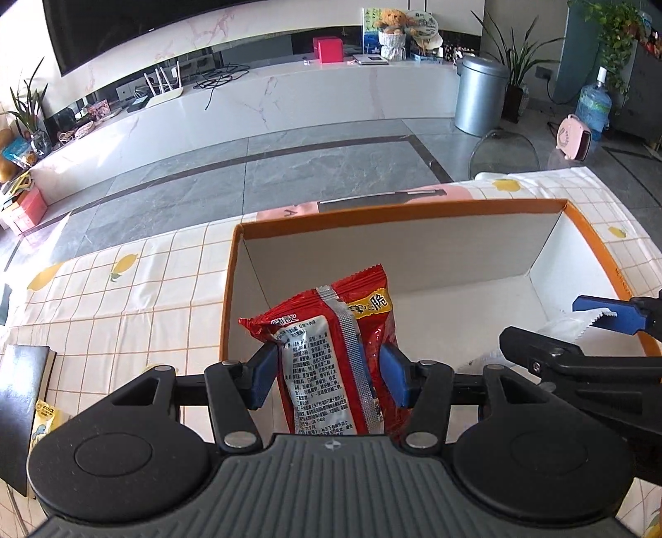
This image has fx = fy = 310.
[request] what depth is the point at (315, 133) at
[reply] About 134.8 centimetres.
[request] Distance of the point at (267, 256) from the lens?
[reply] Roughly 23.5 centimetres from the viewpoint.
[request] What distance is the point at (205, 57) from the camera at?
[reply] Somewhere near 117.8 centimetres.
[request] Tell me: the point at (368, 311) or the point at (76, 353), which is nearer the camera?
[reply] I'd say the point at (368, 311).
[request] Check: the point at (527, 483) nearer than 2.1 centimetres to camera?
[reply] No
